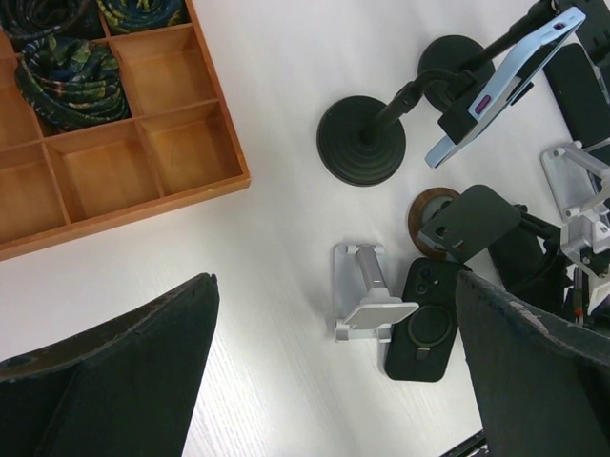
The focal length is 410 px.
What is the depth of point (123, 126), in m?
0.40
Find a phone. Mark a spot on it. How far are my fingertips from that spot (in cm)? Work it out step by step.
Where the fingertips would meet: at (334, 281), depth ≈ 14.9 cm
Phone: at (418, 351), depth ≈ 47.7 cm
Forward = object depth - fingertip depth = 47.7 - 14.9 = 32.8 cm
Right of the fingertips ≈ 9.3 cm
Down from the fingertips ≈ 12.3 cm
Straight-line distance = √(forward² + right² + down²) = √(32.8² + 9.3² + 12.3²) = 36.2 cm
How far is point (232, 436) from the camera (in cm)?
43.8
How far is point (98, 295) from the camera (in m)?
0.42
